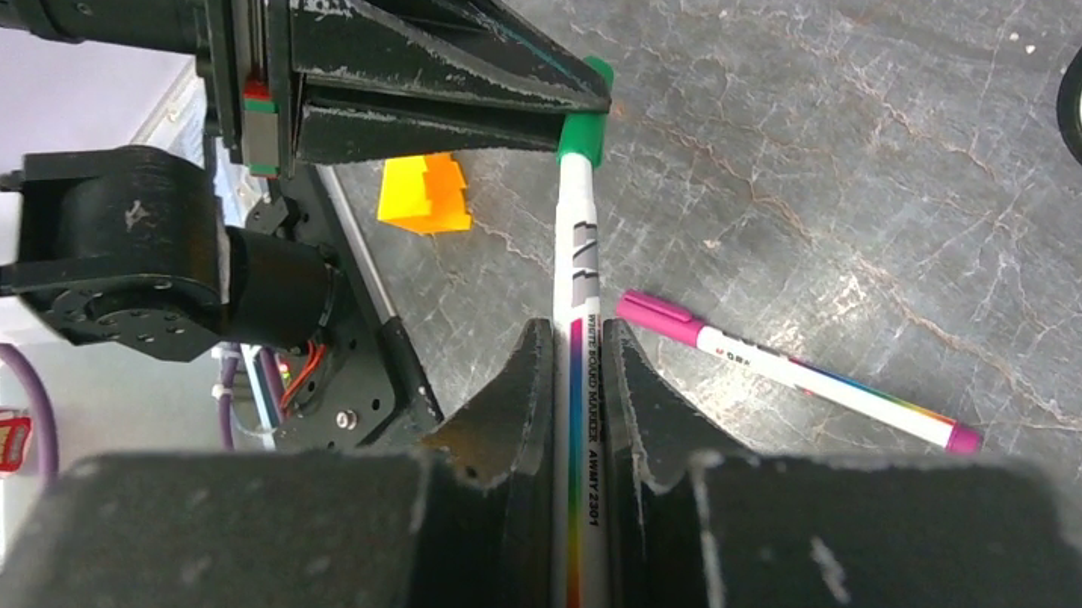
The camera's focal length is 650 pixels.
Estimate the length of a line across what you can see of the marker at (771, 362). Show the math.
Actual size ≈ 13.9 cm
Opposite edges: (620, 301), (980, 446)
Apparent size = √((980 - 620)² + (446 - 301)²) = 388 px
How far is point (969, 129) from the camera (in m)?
0.23
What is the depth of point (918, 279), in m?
0.23
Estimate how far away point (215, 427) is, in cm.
43.1
